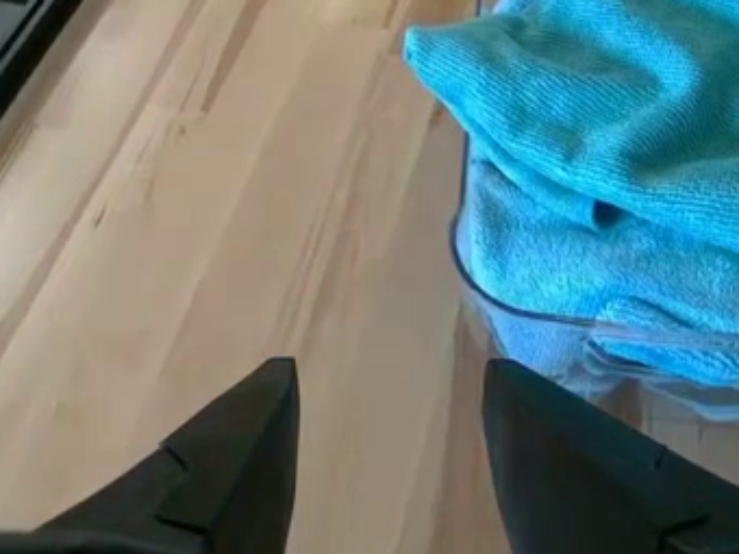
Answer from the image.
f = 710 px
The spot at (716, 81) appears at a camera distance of 25.4 cm.
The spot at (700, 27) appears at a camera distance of 26.4 cm.
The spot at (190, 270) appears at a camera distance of 37.4 cm.
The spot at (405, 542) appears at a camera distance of 29.4 cm.
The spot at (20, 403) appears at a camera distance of 34.4 cm.
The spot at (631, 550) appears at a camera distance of 6.6 cm.
